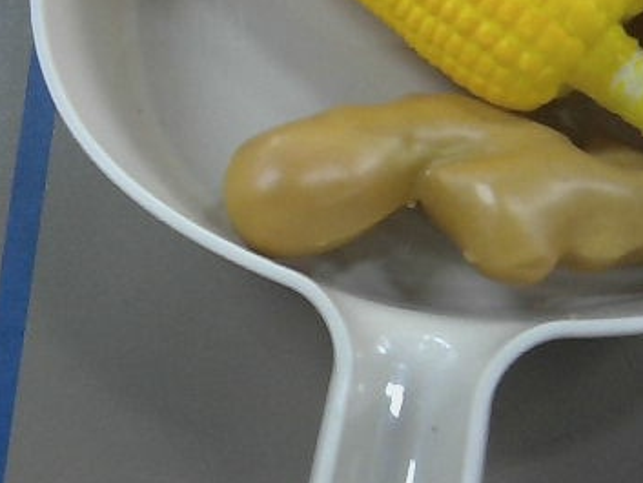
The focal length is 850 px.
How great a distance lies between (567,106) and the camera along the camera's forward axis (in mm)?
223

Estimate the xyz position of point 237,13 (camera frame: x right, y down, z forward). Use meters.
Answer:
(-0.024, -0.065, 0.242)

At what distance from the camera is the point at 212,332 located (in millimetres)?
233

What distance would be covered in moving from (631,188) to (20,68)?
0.174 m

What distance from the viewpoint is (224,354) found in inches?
9.10

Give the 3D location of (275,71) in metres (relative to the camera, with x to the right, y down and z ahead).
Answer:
(-0.013, -0.048, 0.239)

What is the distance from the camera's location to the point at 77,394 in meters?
0.232

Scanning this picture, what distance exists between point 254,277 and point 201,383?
33mm

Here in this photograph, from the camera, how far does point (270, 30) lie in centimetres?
24.1

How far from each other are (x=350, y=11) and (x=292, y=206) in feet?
0.236

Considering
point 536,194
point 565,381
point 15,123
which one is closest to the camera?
point 536,194

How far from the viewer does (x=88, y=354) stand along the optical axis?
0.234 m

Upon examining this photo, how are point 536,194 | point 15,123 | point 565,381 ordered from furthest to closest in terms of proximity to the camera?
1. point 15,123
2. point 565,381
3. point 536,194

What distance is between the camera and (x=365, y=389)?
169 millimetres

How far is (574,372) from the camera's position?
0.736ft

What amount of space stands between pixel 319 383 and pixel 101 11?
4.67 inches

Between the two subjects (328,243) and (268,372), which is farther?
(268,372)

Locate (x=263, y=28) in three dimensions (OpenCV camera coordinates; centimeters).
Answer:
(-1.7, -6.0, 24.1)

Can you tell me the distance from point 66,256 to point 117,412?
0.155 feet

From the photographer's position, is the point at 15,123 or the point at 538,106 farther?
the point at 15,123

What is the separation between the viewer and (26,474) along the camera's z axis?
0.228 metres

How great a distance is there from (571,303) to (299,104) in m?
0.089
